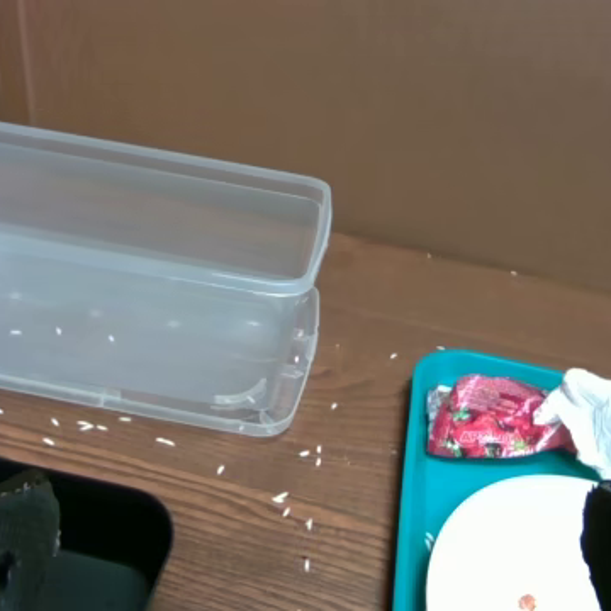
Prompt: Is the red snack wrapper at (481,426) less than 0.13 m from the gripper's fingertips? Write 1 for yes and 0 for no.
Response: 0

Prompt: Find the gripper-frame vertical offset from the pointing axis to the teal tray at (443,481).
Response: down 0.162 m

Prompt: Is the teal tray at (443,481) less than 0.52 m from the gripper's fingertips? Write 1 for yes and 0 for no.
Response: 1

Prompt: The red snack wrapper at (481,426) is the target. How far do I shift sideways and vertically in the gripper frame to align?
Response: right 0.099 m; down 0.145 m

